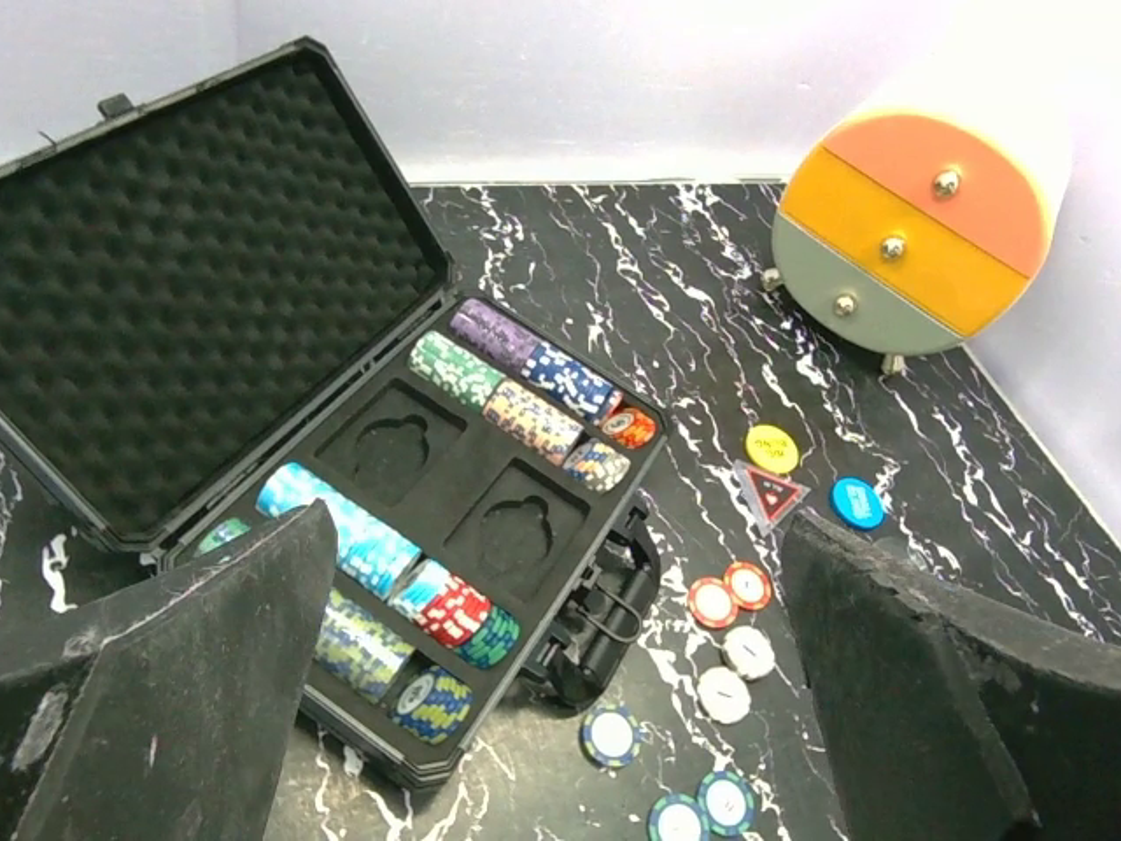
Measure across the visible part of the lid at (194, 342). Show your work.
Physical size: about 21.4 cm
Endpoints: (72, 139), (264, 457)
Apparent size = sqrt((264 - 72)^2 + (457 - 139)^2) = 371 px
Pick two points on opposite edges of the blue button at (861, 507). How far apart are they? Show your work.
Physical size: about 5.0 cm
Endpoints: (837, 483), (878, 524)
Apparent size = sqrt((878 - 837)^2 + (524 - 483)^2) = 58 px
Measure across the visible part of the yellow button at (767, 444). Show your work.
Physical size: about 5.0 cm
Endpoints: (751, 428), (791, 468)
Apparent size = sqrt((791 - 751)^2 + (468 - 428)^2) = 57 px
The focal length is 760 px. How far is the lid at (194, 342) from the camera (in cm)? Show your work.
Distance = focal length * physical size / apparent size = 760 * 21.4 / 371 = 43.8 cm
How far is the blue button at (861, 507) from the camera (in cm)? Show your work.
Distance = focal length * physical size / apparent size = 760 * 5.0 / 58 = 65.5 cm
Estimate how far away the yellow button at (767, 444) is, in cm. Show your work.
Distance = focal length * physical size / apparent size = 760 * 5.0 / 57 = 66.7 cm
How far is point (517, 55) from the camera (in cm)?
70.9
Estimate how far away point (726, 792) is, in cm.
49.7
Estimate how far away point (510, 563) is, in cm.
51.8
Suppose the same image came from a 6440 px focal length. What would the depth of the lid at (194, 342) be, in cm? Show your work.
Distance = focal length * physical size / apparent size = 6440 * 21.4 / 371 = 371.5 cm
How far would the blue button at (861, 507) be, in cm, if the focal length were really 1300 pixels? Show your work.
Distance = focal length * physical size / apparent size = 1300 * 5.0 / 58 = 112.1 cm
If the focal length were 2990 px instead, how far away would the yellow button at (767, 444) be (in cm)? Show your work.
Distance = focal length * physical size / apparent size = 2990 * 5.0 / 57 = 262.3 cm
